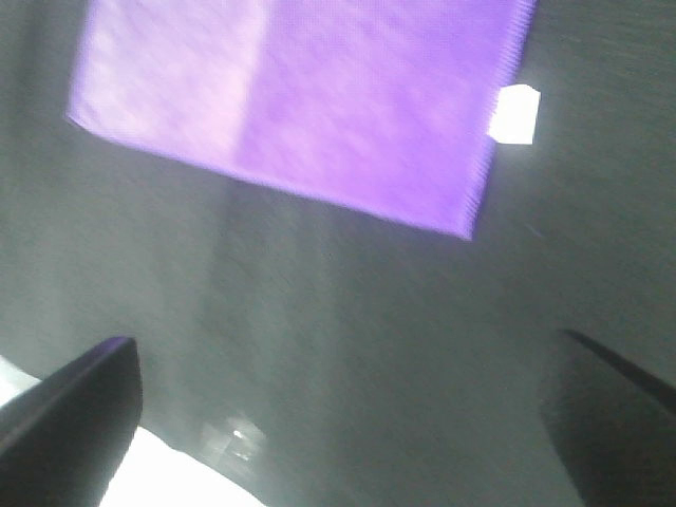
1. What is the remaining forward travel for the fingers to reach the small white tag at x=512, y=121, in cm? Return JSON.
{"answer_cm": 15}
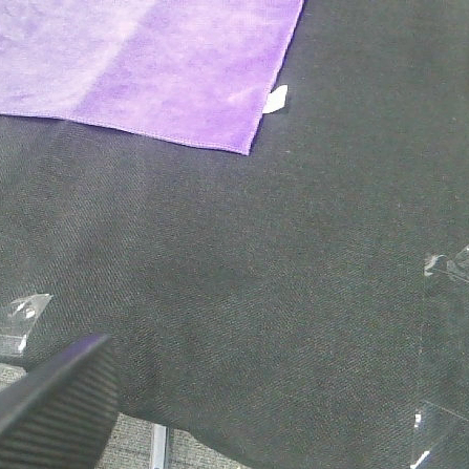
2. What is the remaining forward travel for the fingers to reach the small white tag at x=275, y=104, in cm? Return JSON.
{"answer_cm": 37}
